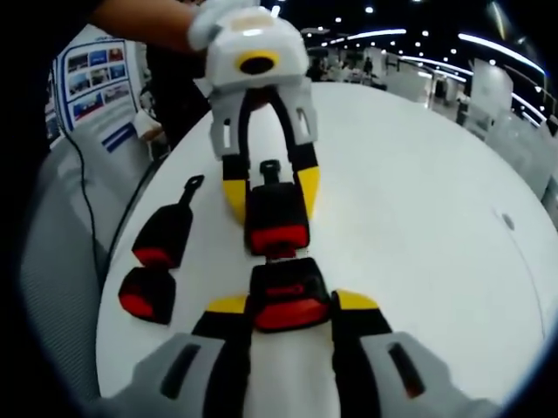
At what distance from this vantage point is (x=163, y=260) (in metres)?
0.14

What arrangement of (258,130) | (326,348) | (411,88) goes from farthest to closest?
(411,88) → (258,130) → (326,348)

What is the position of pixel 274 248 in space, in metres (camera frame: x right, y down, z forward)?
(-0.009, 0.028, 0.147)

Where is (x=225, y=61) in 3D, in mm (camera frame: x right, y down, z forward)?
(-39, -100, 85)

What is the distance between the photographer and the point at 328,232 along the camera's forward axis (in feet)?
0.57

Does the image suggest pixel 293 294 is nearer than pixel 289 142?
Yes

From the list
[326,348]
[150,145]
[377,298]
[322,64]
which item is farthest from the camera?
[322,64]

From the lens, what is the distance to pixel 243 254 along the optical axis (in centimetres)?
16.1

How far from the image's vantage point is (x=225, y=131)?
0.506 ft

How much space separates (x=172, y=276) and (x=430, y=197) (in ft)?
1.04

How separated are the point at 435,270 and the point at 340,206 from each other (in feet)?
0.41

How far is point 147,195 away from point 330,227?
11.20 inches

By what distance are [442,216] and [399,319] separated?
0.15 m

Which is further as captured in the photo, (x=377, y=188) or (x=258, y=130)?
(x=258, y=130)

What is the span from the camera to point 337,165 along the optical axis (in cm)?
25.4

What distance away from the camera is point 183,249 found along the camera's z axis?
0.16 metres

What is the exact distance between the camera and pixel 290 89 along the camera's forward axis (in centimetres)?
13.4

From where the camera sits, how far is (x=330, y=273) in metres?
0.14

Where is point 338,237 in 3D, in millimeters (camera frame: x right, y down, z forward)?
(50, 21, 167)

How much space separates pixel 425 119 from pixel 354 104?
0.30 m

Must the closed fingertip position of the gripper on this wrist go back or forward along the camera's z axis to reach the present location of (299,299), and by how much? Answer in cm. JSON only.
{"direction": "back", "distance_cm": 2.6}

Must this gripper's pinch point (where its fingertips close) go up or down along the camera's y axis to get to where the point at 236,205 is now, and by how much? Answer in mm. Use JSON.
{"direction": "up", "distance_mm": 69}

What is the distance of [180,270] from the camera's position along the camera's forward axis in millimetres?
151

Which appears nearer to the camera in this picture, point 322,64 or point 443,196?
point 443,196

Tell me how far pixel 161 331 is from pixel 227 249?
0.334 feet

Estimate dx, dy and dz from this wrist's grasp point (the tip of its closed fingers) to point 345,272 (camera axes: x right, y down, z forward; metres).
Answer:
(0.046, -0.014, 0.017)

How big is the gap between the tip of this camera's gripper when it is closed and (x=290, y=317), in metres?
0.03
